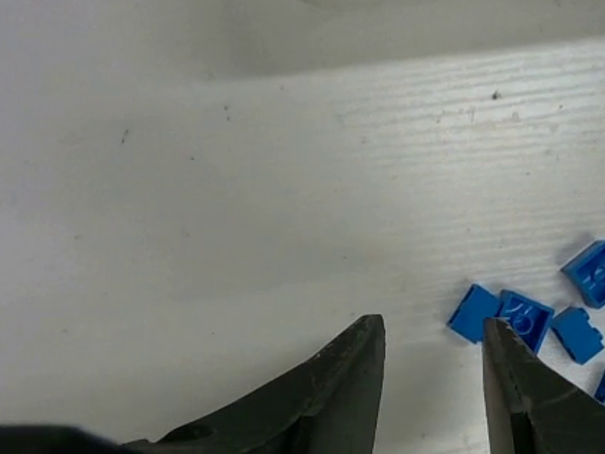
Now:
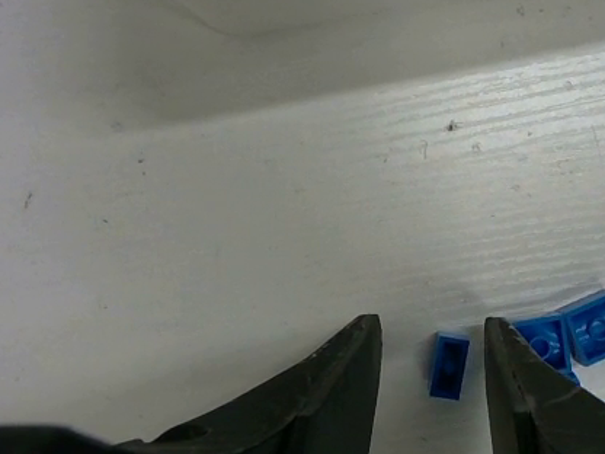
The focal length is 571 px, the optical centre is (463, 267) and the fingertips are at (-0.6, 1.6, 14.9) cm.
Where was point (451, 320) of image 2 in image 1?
[488, 262]
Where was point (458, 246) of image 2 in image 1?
[497, 199]
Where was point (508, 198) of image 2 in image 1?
[540, 160]
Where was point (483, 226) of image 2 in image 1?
[518, 183]
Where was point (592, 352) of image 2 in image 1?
[601, 296]
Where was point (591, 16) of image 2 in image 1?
out of view
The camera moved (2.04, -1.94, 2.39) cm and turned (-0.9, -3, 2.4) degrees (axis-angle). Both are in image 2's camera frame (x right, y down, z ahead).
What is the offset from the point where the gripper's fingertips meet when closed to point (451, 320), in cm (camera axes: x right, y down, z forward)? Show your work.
In image 1: (488, 262)
Lens distortion: small
Corrected for the turn = (488, 262) rotated by (0.9, 3, -2.4) degrees = (518, 251)
Shift in y = 251 - 320 = -69 px
Pixels from centre = 251 - 267 = -16 px
Depth = (focal length * move down - pixels from centre * move ahead) / shift = (571 * (-1.94) - (-16) * 2.39) / (-69) = (-1107.74 - (-38.24)) / (-69) = -1069.5 / (-69) = 15.5 cm
Right of the camera = (x - centre x) * depth / focal length = (451 - 463) * 15.5 / 571 = -0.3 cm
Down from the camera = (y - centre y) * depth / focal length = (320 - 267) * 15.5 / 571 = 1.4 cm
Offset = (right, down, depth) - fingertips = (-0.3, 1.4, 15.5) - (-0.6, 1.6, 14.9) = (0.3, -0.2, 0.6) cm
Would closing now pinch that exact spot? yes
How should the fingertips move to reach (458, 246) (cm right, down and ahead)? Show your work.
In image 1: (497, 199)
Lens distortion: small
Corrected for the turn = (497, 199) rotated by (0.9, 3, -2.4) degrees = (524, 188)
Shift in x = 524 - 458 = 66 px
Pixels from centre = 524 - 463 = 61 px
Depth = (focal length * move right - pixels from centre * move ahead) / shift = (571 * 2.04 - 61 * 2.39) / 66 = (1164.84 - 145.79) / 66 = 1019.05 / 66 = 15.4 cm
Right of the camera = (x - centre x) * depth / focal length = (458 - 463) * 15.4 / 571 = -0.1 cm
Down from the camera = (y - centre y) * depth / focal length = (246 - 267) * 15.4 / 571 = -0.6 cm
Offset = (right, down, depth) - fingertips = (-0.1, -0.6, 15.4) - (-0.6, 1.6, 14.9) = (0.5, -2.2, 0.5) cm
Would closing now pinch that exact spot? no
